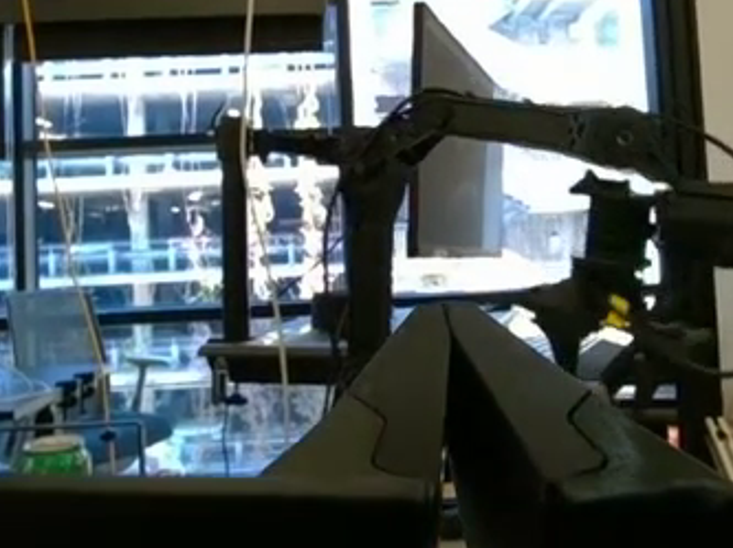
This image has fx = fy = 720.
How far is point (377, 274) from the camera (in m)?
0.730
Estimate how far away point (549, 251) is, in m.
3.617
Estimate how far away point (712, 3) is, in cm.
338.4
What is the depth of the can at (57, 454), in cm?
63.7
